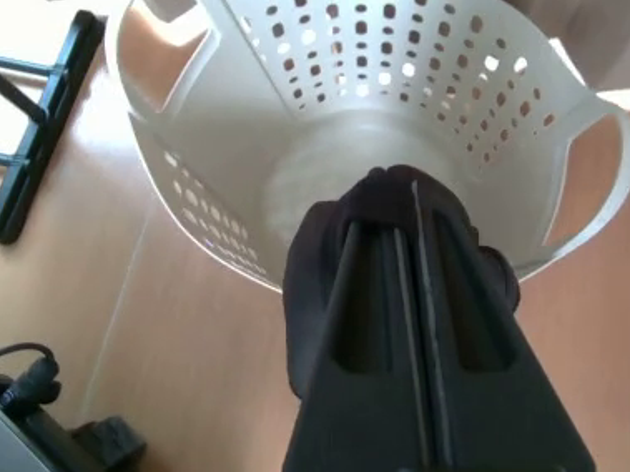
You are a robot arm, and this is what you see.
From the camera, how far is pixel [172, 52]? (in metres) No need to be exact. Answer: roughly 0.93 m
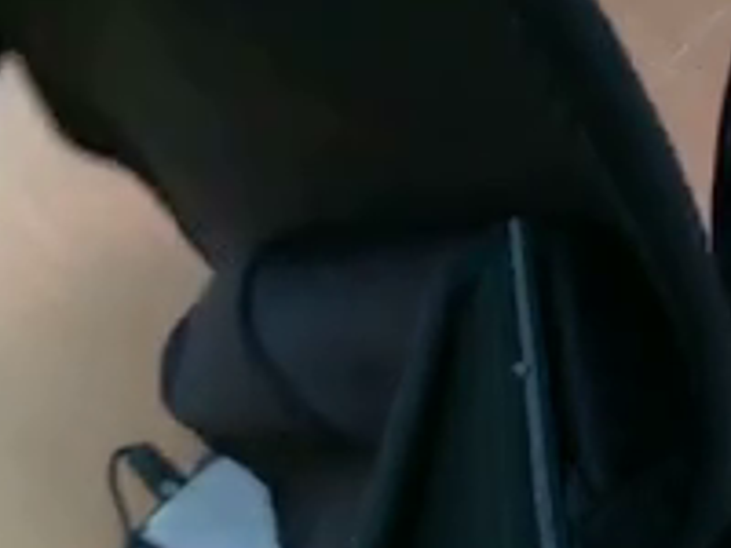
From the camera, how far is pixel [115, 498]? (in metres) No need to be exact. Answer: roughly 1.20 m
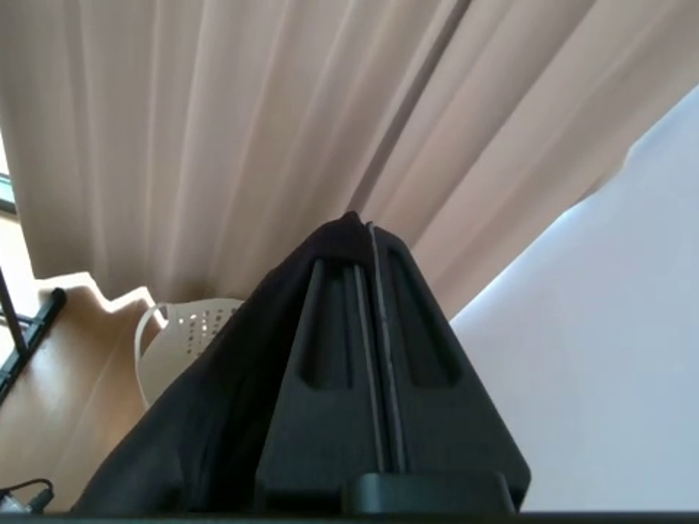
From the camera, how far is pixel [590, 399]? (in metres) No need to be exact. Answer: roughly 0.78 m
